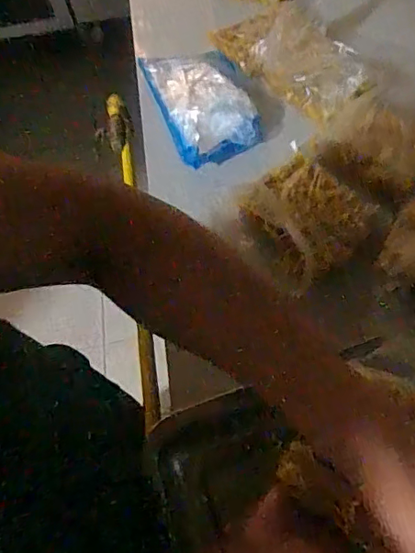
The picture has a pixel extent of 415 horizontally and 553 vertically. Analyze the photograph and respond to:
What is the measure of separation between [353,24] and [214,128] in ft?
1.141

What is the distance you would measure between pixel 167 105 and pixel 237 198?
0.206m

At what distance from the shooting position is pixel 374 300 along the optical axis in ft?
1.821

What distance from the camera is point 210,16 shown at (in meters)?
0.914

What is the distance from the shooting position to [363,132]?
626 millimetres

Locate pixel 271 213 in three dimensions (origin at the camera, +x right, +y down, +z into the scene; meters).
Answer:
(0.079, -0.081, 0.616)

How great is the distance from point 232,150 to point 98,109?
20.2 centimetres

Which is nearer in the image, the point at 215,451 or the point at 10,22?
the point at 215,451

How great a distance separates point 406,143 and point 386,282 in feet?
0.688

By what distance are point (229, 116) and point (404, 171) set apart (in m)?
0.244

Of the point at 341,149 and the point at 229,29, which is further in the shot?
the point at 229,29

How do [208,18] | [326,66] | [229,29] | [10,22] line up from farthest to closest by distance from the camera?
[208,18]
[229,29]
[326,66]
[10,22]

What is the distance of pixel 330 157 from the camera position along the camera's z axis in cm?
63.3

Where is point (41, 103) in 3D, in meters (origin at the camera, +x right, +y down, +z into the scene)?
(-0.230, -0.247, 0.711)

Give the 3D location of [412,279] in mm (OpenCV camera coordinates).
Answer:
(223, 0, 540)

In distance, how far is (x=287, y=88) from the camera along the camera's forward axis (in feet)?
2.290

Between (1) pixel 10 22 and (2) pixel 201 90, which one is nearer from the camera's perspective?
(1) pixel 10 22

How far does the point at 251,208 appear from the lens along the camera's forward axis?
0.622 m

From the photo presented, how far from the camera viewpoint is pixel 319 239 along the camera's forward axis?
592 mm

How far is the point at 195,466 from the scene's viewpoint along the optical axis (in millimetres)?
482

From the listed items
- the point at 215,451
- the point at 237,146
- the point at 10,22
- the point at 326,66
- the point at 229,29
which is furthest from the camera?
the point at 229,29

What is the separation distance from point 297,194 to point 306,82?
0.563 ft

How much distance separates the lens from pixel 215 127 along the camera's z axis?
0.694 m
